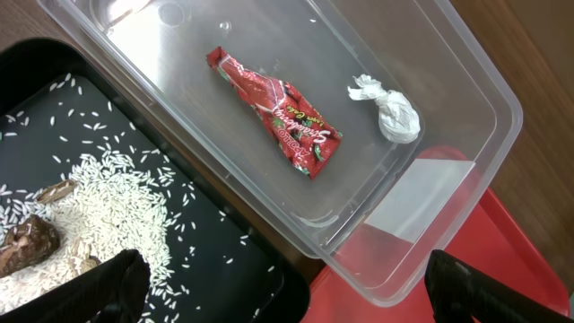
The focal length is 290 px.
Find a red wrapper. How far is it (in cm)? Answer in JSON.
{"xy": [308, 138], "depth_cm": 26.0}
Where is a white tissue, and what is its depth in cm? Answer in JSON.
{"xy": [399, 124], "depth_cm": 26.8}
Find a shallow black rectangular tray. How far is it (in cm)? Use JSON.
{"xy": [238, 288], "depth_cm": 24.9}
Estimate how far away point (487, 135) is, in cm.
22.3
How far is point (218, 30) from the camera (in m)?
0.252
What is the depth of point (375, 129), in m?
0.293
